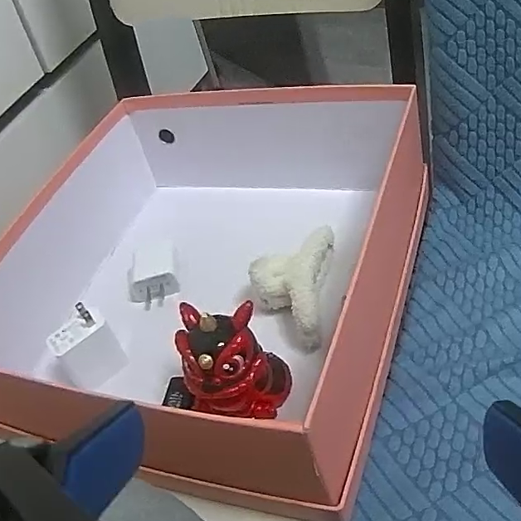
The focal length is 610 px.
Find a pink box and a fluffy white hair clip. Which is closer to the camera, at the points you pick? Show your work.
Pink box: at (228, 175), depth ≈ 59.1 cm
Fluffy white hair clip: at (293, 279), depth ≈ 45.3 cm
Compare the depths: 45.3 < 59.1
Closer: fluffy white hair clip
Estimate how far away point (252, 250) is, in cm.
55.4
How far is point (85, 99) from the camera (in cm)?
74.0
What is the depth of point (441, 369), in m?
0.424
